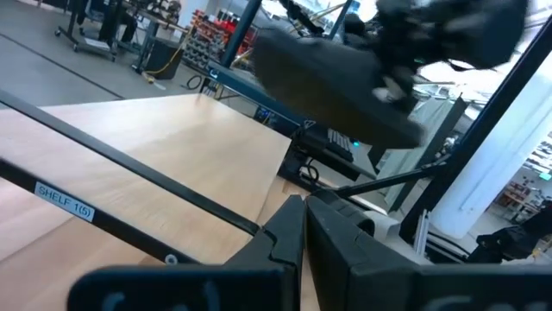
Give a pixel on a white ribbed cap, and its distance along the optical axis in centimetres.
Not visible

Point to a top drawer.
Not in frame

